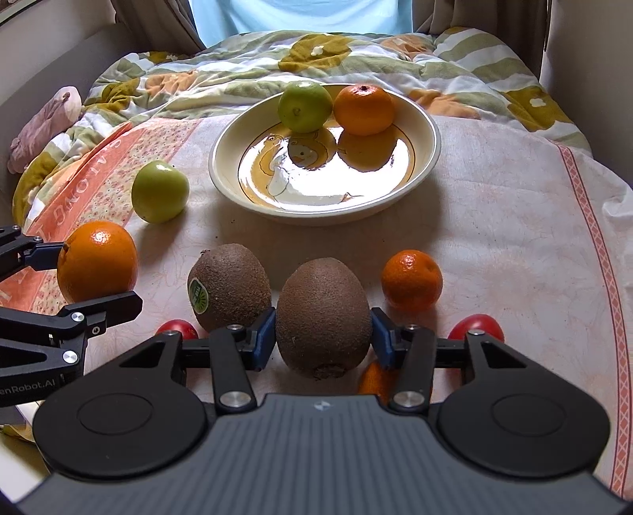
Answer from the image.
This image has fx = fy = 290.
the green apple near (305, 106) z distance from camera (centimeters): 25.5
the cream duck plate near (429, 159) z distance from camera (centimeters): 20.4
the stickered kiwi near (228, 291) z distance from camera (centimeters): 15.6
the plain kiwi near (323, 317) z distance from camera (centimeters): 11.4
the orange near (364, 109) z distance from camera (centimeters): 24.3
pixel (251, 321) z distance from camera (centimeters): 15.5
